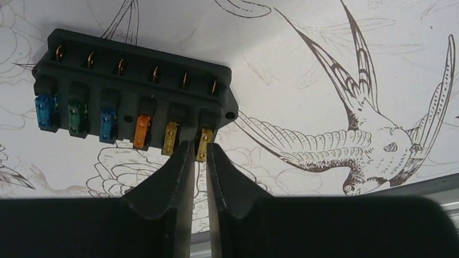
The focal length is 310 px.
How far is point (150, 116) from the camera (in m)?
0.151
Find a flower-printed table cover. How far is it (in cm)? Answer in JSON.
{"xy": [329, 13], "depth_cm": 14.4}
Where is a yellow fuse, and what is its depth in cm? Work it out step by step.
Pixel: (207, 135)
Endpoints: (201, 161), (207, 129)
Size in the image = √((207 − 201)² + (161 − 129)²) = 33 px
True size ≈ 1.7 cm
Depth = focal length × true size ÷ size in the image = 310 × 1.7 ÷ 33 = 16.0 cm
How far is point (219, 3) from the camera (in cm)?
14.5
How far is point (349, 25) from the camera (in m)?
0.147
